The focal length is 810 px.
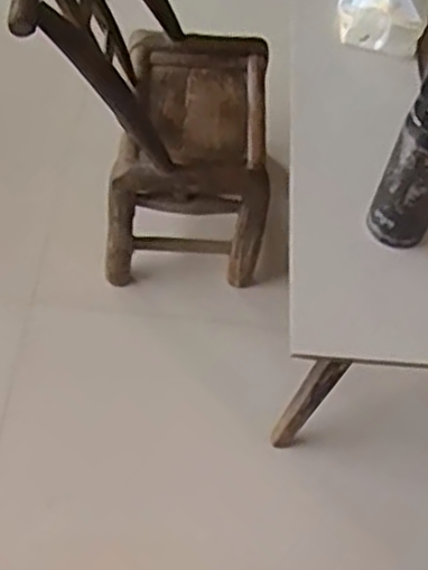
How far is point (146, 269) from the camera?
5.348 ft

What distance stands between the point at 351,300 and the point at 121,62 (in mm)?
596

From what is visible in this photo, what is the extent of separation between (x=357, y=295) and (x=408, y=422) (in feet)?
0.878

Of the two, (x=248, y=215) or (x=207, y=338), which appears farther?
(x=207, y=338)

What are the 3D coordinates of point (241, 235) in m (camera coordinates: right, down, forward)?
(0.050, -0.091, 1.493)

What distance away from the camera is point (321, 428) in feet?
4.968

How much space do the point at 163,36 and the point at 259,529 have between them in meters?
0.943

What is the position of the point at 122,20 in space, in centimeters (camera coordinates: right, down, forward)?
(-16.8, -48.6, 149.7)

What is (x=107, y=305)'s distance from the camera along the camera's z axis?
1.627 m

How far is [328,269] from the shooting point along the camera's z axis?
139.5 cm

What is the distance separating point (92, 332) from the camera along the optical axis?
63.68 inches

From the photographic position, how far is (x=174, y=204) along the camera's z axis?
1453 millimetres

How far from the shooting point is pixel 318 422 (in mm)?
1518

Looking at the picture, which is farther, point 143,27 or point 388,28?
point 143,27

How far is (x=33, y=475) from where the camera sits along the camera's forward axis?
4.732 ft

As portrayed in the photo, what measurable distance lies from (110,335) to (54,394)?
16.1 centimetres

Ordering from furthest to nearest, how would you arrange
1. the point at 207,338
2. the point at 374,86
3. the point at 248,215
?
the point at 207,338 > the point at 248,215 > the point at 374,86

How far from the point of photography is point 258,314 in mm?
1597

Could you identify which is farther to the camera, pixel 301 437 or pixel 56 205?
pixel 56 205

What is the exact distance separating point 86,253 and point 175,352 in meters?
0.264

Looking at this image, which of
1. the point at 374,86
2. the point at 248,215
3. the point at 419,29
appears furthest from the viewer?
the point at 248,215

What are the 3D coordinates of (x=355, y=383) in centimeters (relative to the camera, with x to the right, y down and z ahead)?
(26.6, 18.5, 152.6)

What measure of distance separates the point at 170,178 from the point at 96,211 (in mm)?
278
